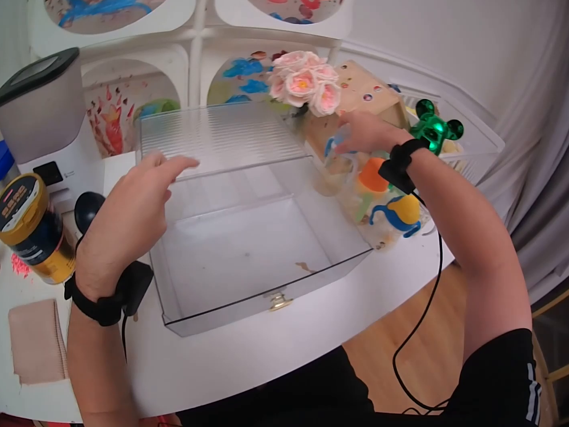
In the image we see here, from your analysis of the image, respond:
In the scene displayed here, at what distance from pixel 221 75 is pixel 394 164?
23.99 inches

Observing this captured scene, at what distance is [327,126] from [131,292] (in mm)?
594

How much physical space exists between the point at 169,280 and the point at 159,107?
0.524m

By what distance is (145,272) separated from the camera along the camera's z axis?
24.7cm

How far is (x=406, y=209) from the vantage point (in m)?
0.415

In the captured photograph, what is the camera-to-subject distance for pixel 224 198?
52.3 centimetres

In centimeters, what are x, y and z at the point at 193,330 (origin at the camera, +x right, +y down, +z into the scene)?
(-14.4, 18.5, 34.1)

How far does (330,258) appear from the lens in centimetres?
47.9

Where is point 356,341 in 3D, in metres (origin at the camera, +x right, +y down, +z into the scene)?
(0.330, 0.596, 0.998)

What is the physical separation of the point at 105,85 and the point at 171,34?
0.751ft

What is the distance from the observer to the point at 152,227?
0.215m

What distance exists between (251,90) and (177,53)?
0.313 m

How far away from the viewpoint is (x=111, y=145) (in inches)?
24.19

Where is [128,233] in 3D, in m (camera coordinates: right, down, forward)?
(-0.140, 0.019, 0.190)

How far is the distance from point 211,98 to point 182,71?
147 mm

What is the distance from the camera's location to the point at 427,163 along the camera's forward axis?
296 mm

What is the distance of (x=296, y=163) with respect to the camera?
636 mm

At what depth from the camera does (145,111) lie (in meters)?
0.604
